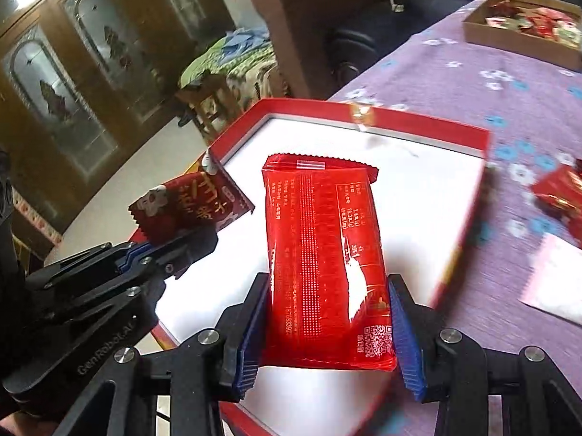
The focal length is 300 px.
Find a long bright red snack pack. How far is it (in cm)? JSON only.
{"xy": [327, 258], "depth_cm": 11.3}
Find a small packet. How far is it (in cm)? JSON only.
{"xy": [190, 205], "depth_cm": 15.8}
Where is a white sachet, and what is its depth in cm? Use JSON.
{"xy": [569, 286], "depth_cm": 13.4}
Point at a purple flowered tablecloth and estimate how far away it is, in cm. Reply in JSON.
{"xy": [535, 100], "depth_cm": 26.4}
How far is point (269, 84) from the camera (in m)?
1.474
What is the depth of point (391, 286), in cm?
10.6
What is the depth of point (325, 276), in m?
0.108
